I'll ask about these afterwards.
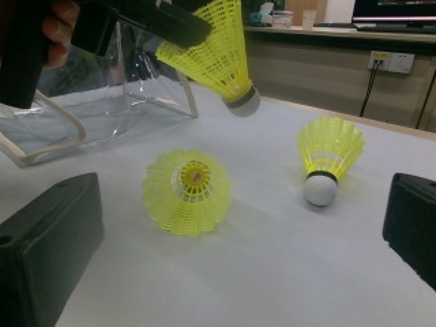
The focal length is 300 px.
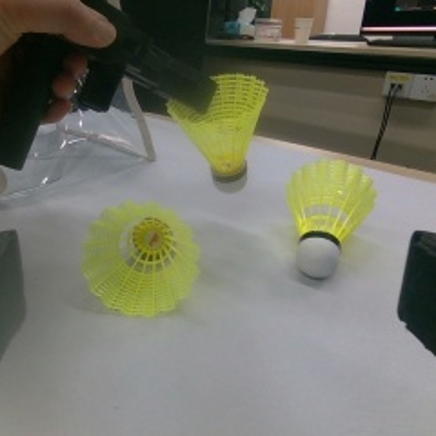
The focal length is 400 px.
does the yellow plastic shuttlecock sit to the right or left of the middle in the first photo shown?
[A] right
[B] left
[A] right

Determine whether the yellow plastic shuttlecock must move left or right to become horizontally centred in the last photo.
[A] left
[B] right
[B] right

